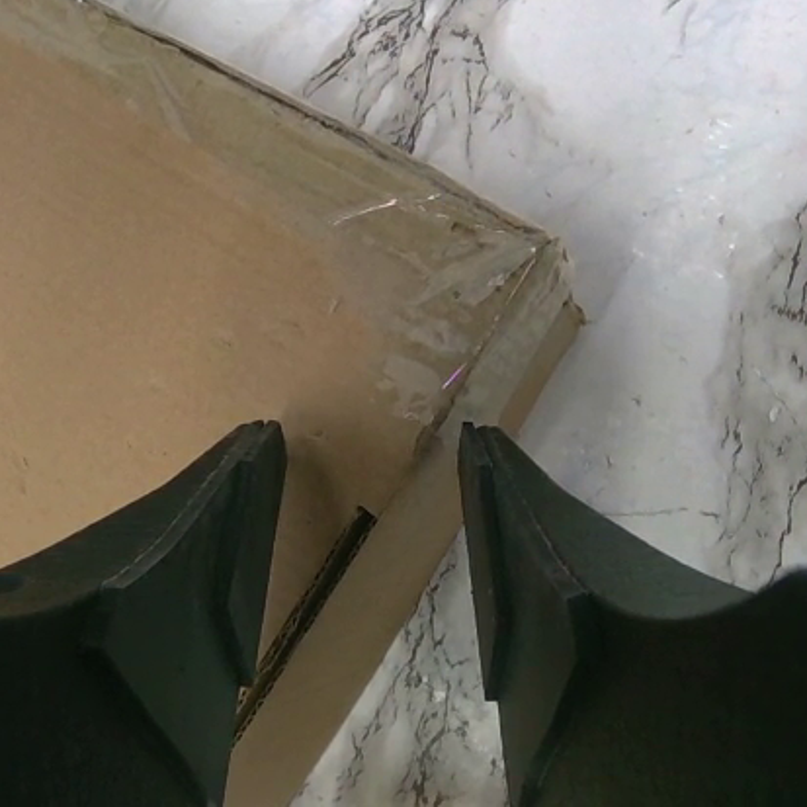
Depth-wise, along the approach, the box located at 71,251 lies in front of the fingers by two inches.
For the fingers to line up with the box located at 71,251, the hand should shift three inches to the left.
